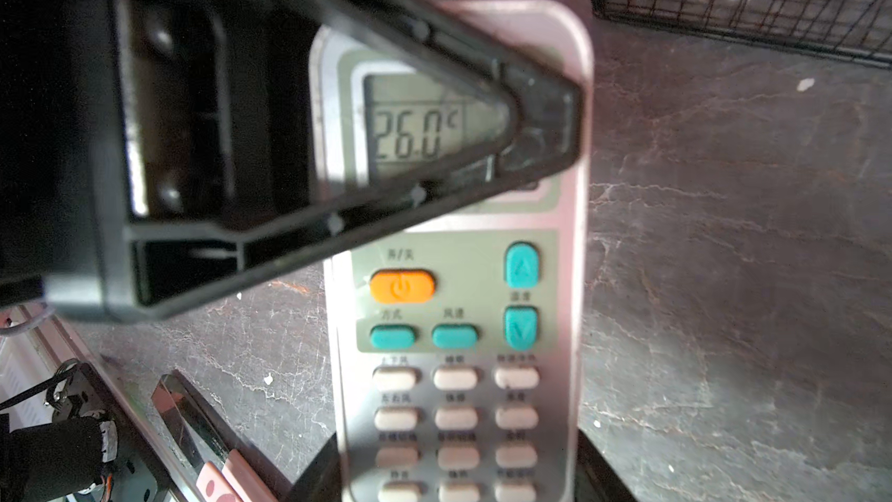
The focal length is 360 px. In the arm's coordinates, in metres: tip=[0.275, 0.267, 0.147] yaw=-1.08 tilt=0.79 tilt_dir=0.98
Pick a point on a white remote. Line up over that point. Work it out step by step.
White remote: at (456, 299)
Where the gripper would land: (448, 453)
Offset right in the image ≈ 0.014 m
Offset up in the image ≈ 0.035 m
Image right, in the arm's axes = (cos(yaw), sin(yaw)) = (cos(-1.08), sin(-1.08)) = (0.471, -0.882)
Image up, in the arm's axes = (-sin(yaw), cos(yaw)) = (0.882, 0.471)
Move = offset right * image right + offset up * image up = 0.014 * (0.471, -0.882) + 0.035 * (0.882, 0.471) = (0.037, 0.004) m
New position = tip + move = (0.275, 0.267) + (0.037, 0.004) = (0.312, 0.271) m
Distance to move = sqrt(0.037^2 + 0.004^2) = 0.037 m
Already lined up (within 0.02 m)? 0.037 >= 0.02, so no
